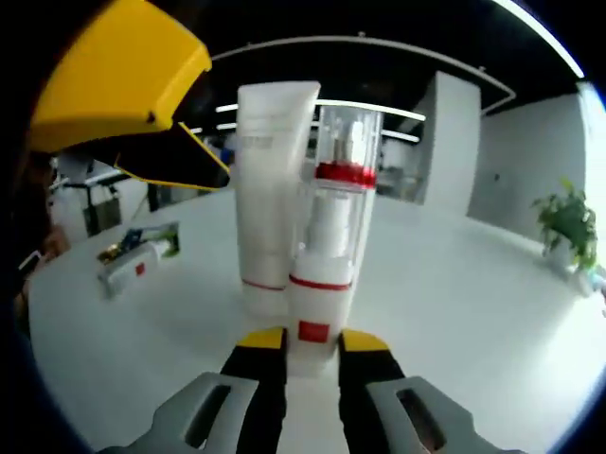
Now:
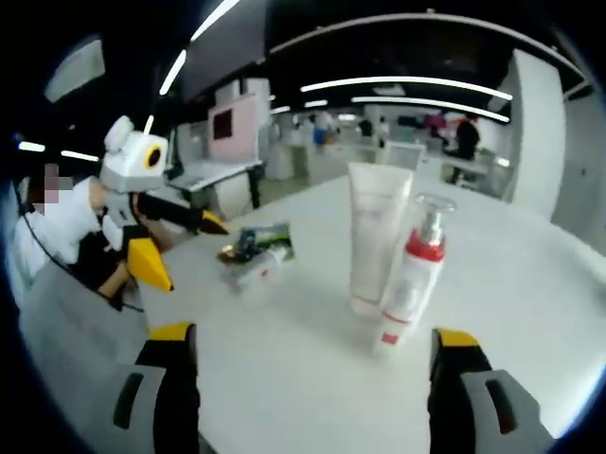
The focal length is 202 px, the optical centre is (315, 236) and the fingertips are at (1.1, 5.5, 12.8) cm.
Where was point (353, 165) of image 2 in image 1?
[242, 91]
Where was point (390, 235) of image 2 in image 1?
[289, 167]
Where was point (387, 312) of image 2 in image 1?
[297, 274]
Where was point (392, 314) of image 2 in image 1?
[306, 277]
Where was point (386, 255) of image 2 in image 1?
[284, 197]
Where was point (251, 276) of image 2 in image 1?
[124, 270]
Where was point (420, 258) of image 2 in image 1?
[337, 182]
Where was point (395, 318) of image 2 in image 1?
[312, 283]
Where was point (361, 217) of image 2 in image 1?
[247, 147]
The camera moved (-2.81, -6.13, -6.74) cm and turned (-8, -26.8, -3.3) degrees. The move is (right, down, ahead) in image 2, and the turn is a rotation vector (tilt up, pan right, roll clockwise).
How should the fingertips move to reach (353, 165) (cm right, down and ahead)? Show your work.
In image 1: (242, 91)
Lens distortion: too large to triangulate
Depth by eye: about 17.6 cm
Right of the camera: about 3.5 cm
Down from the camera: about -6.5 cm
Offset = (right, down, depth) - fingertips = (3.5, -6.5, 17.6) - (1.1, 5.5, 12.8) = (2.4, -12.0, 4.8) cm
Between the fingers? no
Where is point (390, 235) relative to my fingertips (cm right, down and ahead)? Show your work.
In image 1: (289, 167)
Lens distortion: small
With the camera's turn undone = (289, 167) rotated by (8, 26.8, 3.3) degrees = (394, 129)
Parallax in y = 129 - 235 = -106 px
Pixels from centre = 129 - 236 = -107 px
Depth = (focal length * move down - pixels from centre * move ahead) / parallax = (202 * (-6.13) - (-107) * (-6.74)) / (-106) = (-1238.26 - 721.18) / (-106) = -1959.44 / (-106) = 18.5 cm
Right of the camera: about 7.3 cm
Down from the camera: about -0.1 cm
Offset = (right, down, depth) - fingertips = (7.3, -0.1, 18.5) - (1.1, 5.5, 12.8) = (6.2, -5.6, 5.7) cm
Between the fingers? no
